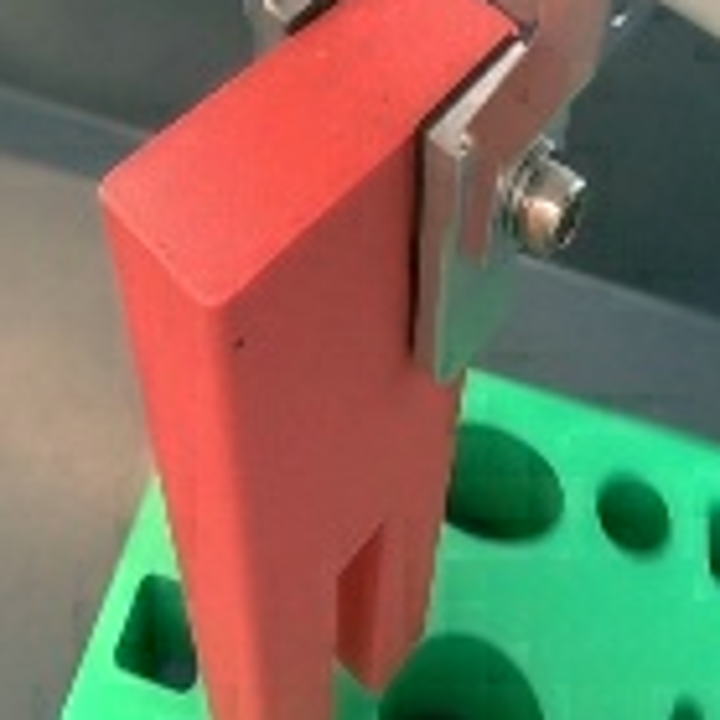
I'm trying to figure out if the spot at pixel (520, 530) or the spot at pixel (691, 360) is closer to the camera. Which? The spot at pixel (520, 530)
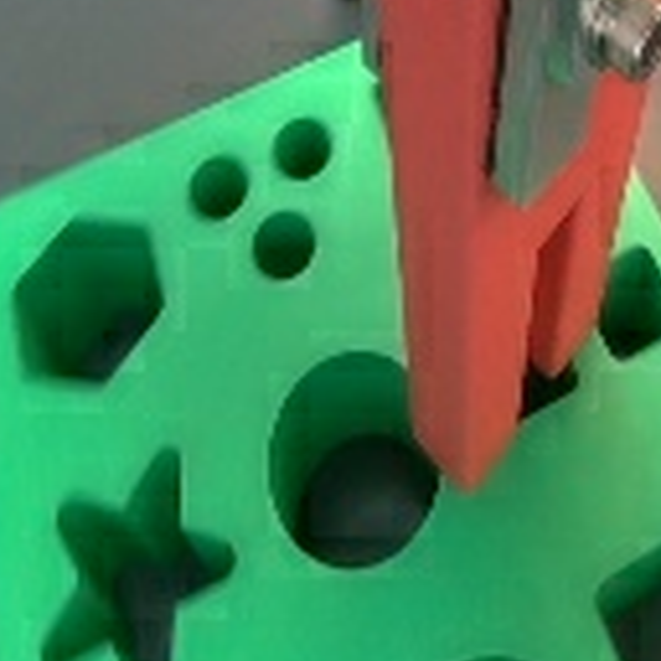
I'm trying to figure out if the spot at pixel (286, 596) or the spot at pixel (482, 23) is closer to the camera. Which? The spot at pixel (482, 23)
